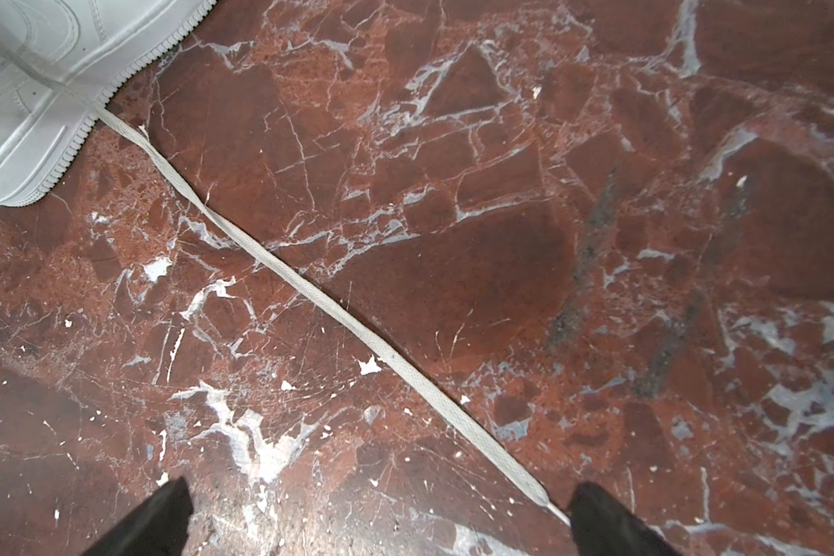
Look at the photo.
Would the shoe at (86, 1) remain out ahead of the end effector after it moves 40 cm forward? no
For the next grasp on the shoe at (86, 1), shift left or shift right? left
How far do you have to raise or lower the gripper, in its own frame, to point straight at the shoe at (86, 1)? up: 12.4 cm
